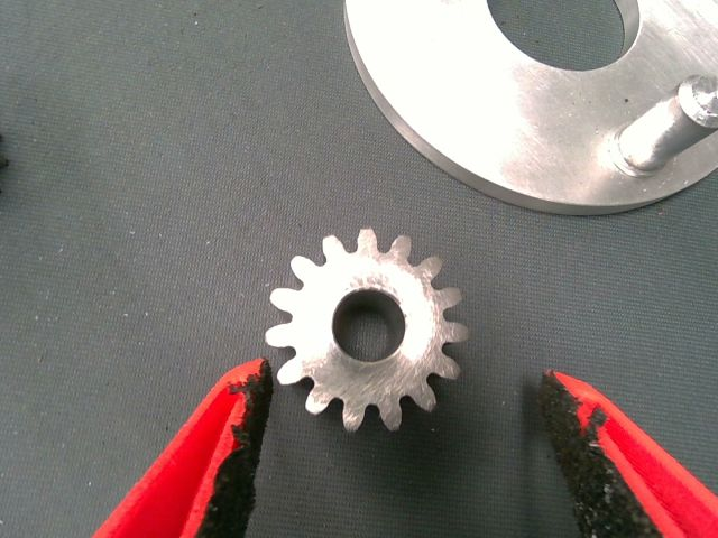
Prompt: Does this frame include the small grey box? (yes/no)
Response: No

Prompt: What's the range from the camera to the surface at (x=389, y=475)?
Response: 10.4 cm

